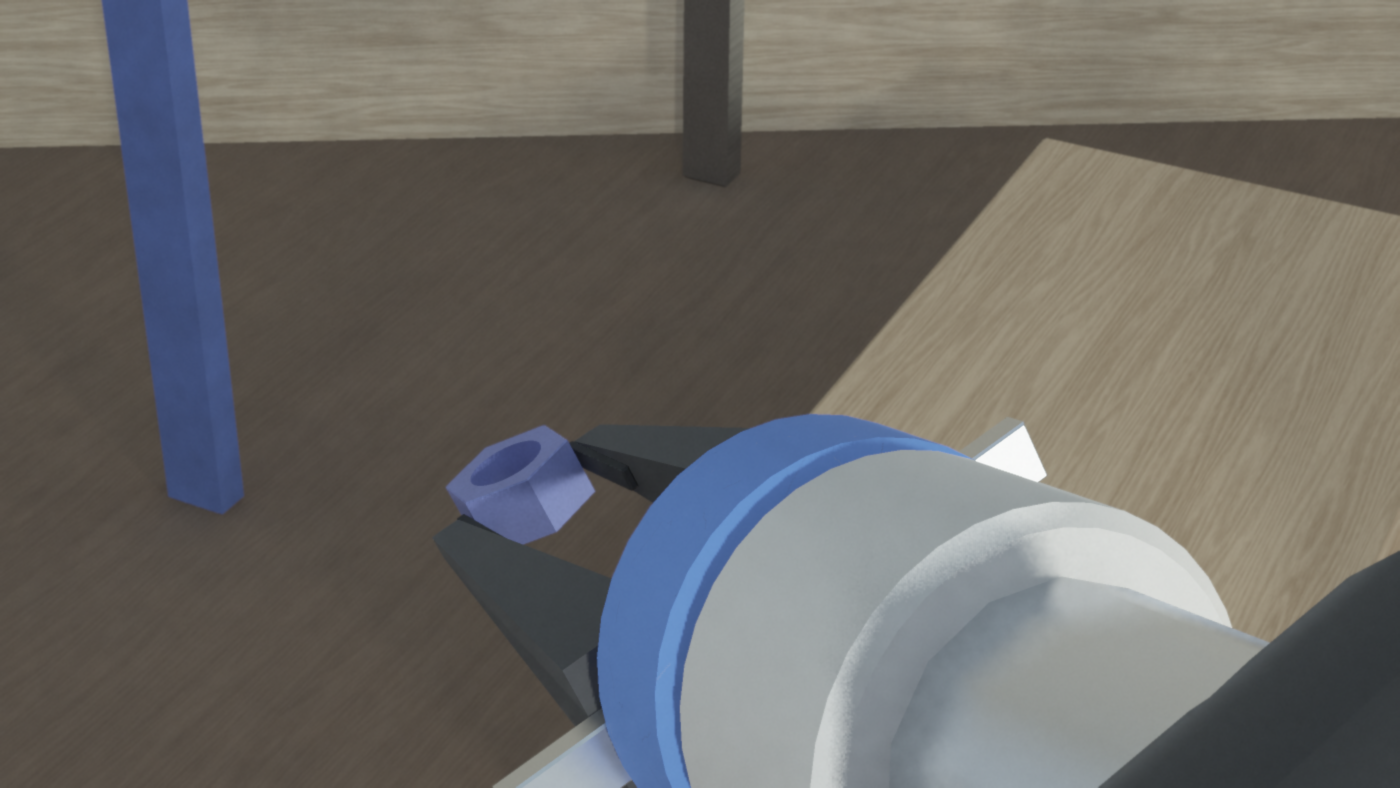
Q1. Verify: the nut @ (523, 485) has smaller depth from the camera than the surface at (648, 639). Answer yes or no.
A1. No.

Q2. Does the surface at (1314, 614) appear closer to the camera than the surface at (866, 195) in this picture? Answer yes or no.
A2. Yes.

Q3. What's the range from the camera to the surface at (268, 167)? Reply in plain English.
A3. The distance from the camera to the surface at (268, 167) is 103.5in.

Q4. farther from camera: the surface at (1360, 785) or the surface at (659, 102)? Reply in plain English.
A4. For the surface at (1360, 785) versus the surface at (659, 102), the deeper object is the surface at (659, 102).

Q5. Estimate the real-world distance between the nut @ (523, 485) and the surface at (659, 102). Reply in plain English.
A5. Measured in 3D, the distance from the nut @ (523, 485) to the surface at (659, 102) is 87.6in.

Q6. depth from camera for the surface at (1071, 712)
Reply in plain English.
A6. Along the camera's viewing axis, the surface at (1071, 712) is 11.7in out.

